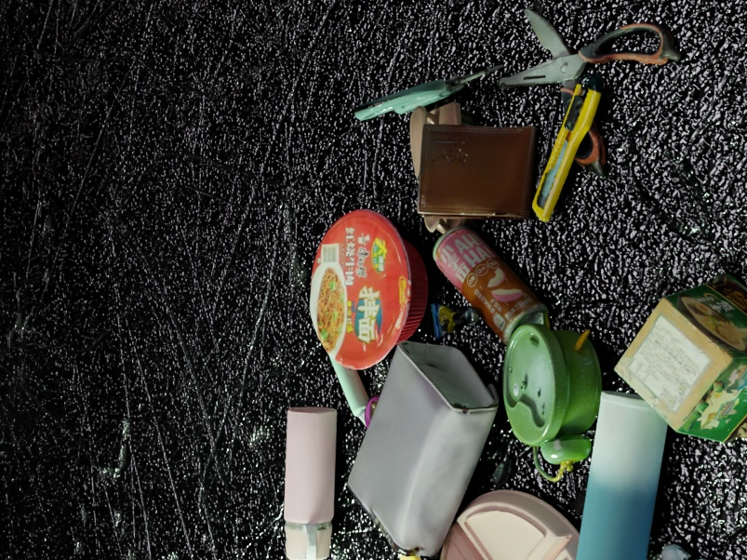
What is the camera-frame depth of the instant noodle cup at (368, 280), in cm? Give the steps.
Edges: (366, 210), (366, 369)
Actual size across the line of sight: about 19.5 cm
Apparent size = 369 - 210 = 159 px
Focal length: about 850 px
Depth = focal length * actual size / apparent size = 850 * 19.5 / 159 = 104.2 cm
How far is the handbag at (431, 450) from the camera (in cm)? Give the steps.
Edges: (462, 352), (392, 543)
Actual size across the line of sight: about 22.6 cm
Apparent size = sqrt((462 - 392)^2 + (543 - 352)^2) = 203 px
Depth = focal length * actual size / apparent size = 850 * 22.6 / 203 = 94.6 cm
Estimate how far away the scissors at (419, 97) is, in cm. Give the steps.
Edges: (354, 117), (503, 67)
Actual size across the line of sight: about 17.6 cm
Apparent size = sqrt((503 - 354)^2 + (117 - 67)^2) = 157 px
Depth = focal length * actual size / apparent size = 850 * 17.6 / 157 = 95.3 cm
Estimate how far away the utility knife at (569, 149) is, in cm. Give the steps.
Edges: (595, 77), (541, 221)
Actual size across the line of sight: about 15.3 cm
Apparent size = sqrt((595 - 541)^2 + (221 - 77)^2) = 154 px
Depth = focal length * actual size / apparent size = 850 * 15.3 / 154 = 84.4 cm
